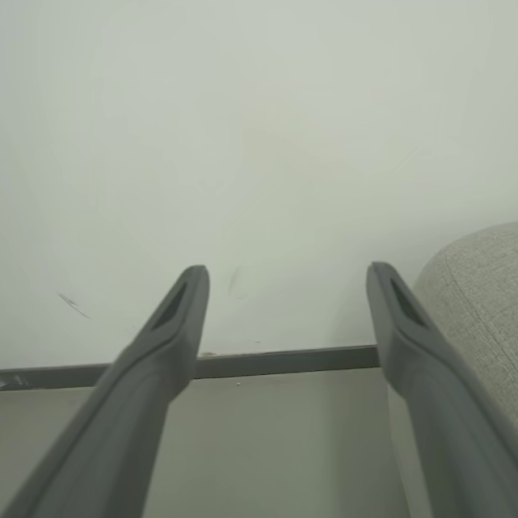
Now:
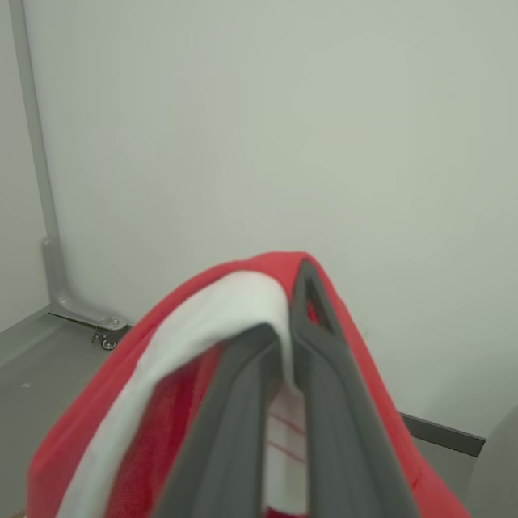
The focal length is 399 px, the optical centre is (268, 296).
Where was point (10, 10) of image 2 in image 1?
out of view
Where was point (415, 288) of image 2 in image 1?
[261, 200]
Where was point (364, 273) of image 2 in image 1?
[196, 202]
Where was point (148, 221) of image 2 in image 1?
out of view
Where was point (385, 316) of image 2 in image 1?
[240, 247]
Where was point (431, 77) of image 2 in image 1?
out of view
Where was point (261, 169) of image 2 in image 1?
[10, 103]
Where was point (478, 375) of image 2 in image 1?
[365, 279]
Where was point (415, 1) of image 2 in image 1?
out of view
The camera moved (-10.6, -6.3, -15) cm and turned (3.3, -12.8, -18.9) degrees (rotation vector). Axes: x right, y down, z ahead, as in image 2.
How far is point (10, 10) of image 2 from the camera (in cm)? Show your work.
Match in image 1: out of view, so can't triangulate
Depth: about 75.9 cm
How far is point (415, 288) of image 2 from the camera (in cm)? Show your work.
Match in image 1: (261, 200)
Lens distortion: small
Corrected for the turn = (261, 200) rotated by (-3.3, 12.8, 18.9) degrees = (378, 239)
Parallax in y = 239 - 288 = -49 px
Pixels from centre = 239 - 296 = -57 px
Depth = (focal length * move down - pixels from centre * move ahead) / parallax = (399 * (-6.3) - (-57) * (-15)) / (-49) = (-2513.7 - 855) / (-49) = -3368.7 / (-49) = 68.7 cm
